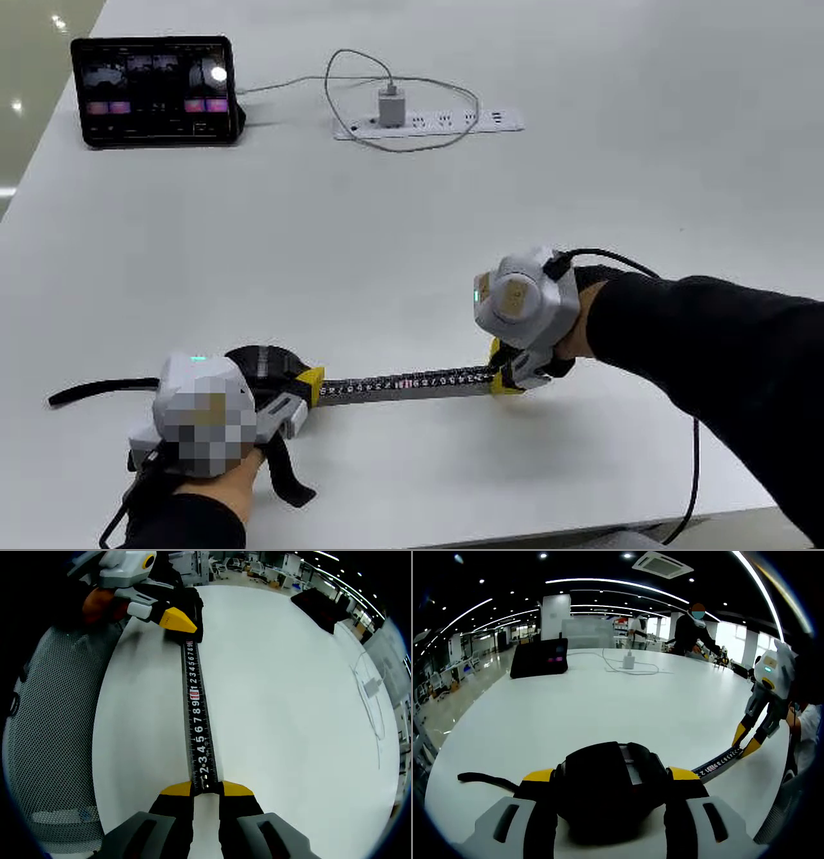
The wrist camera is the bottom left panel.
Query: Find the difference in distance from the camera, the spot at (204, 637) versus the spot at (241, 723).
Result: Approx. 5.4 cm
Query: Find the difference in distance from the camera, the spot at (228, 696) versus the blade at (196, 712).
Result: Approx. 3.2 cm
Query: Find the difference in distance from the camera, the spot at (231, 611) versus the spot at (273, 756).
Result: Approx. 10.7 cm
Query: Find the difference in distance from the camera, the spot at (305, 751) versus the spot at (285, 815).
Result: Approx. 2.7 cm
Query: What is the true 3D distance from the spot at (228, 696) to the blade at (196, 712)?
Result: Approx. 5.2 cm
